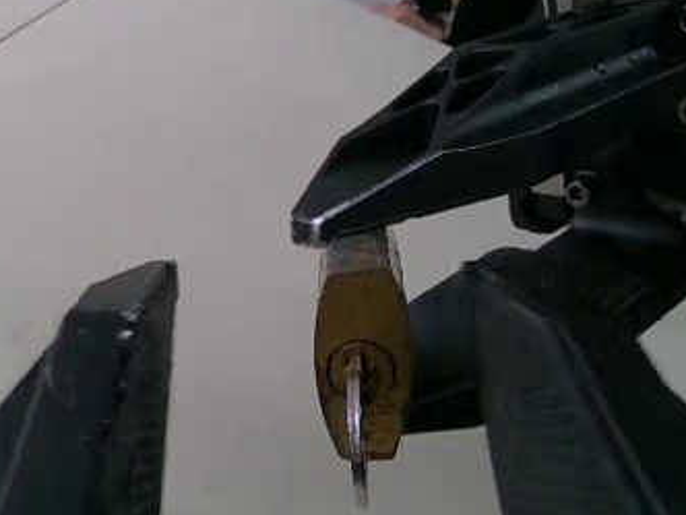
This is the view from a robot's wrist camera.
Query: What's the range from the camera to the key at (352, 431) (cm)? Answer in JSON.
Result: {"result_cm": 10.7}
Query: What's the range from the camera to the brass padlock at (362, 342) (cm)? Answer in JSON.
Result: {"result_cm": 10.5}
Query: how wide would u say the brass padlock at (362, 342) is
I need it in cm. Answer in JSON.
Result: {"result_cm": 1.2}
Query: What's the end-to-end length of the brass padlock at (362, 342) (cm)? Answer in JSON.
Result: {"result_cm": 3.1}
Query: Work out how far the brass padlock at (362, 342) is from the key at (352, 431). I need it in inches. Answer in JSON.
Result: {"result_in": 0.5}
